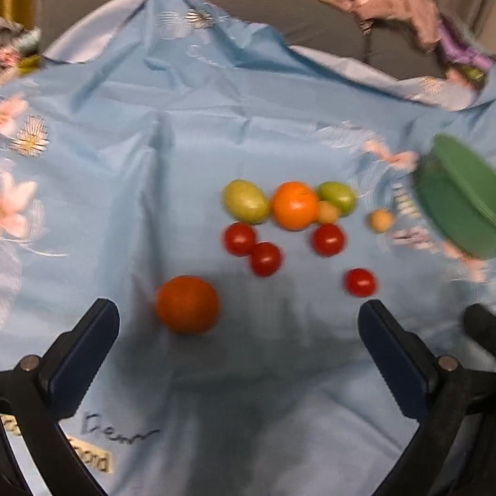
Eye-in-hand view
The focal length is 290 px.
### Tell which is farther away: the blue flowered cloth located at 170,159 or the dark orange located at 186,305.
The blue flowered cloth is further away.

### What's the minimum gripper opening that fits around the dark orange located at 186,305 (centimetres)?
Something like 4.2 centimetres.

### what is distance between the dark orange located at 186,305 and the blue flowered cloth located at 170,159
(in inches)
My estimate is 7.2 inches.

